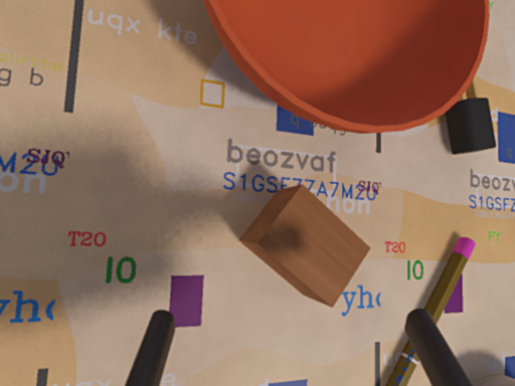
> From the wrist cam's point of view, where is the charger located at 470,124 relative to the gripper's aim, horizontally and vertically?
Needs 0.121m to the right and 0.039m up to point at the charger located at 470,124.
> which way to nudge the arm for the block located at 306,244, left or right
For the block located at 306,244, it's right.
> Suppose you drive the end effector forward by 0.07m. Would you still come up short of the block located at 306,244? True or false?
false
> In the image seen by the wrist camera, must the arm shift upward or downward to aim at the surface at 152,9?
Should be up.
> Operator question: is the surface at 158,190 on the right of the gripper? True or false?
false
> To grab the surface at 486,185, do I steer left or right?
Right, no doubt.
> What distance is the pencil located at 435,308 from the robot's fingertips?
0.133m.
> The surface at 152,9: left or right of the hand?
Looks like left.
